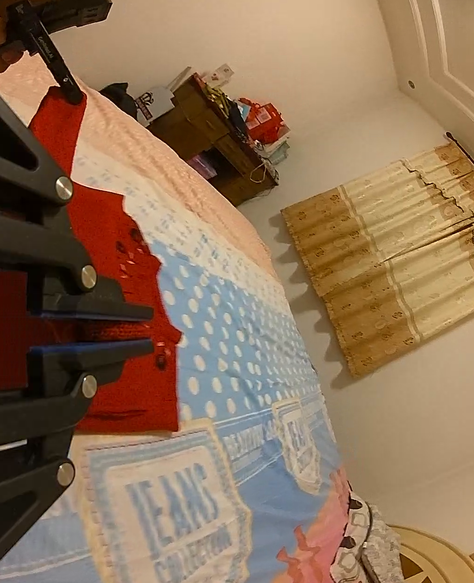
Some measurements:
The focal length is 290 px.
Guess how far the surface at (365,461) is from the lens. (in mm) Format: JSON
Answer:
{"result_mm": 1544}
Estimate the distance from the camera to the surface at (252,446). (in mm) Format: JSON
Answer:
{"result_mm": 504}
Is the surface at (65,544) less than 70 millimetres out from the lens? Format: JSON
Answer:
{"result": false}
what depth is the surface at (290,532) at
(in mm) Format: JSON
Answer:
{"result_mm": 449}
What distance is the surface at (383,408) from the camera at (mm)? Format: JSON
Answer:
{"result_mm": 1619}
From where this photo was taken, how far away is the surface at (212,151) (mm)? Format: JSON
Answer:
{"result_mm": 2137}
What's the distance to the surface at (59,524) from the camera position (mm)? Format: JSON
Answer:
{"result_mm": 157}
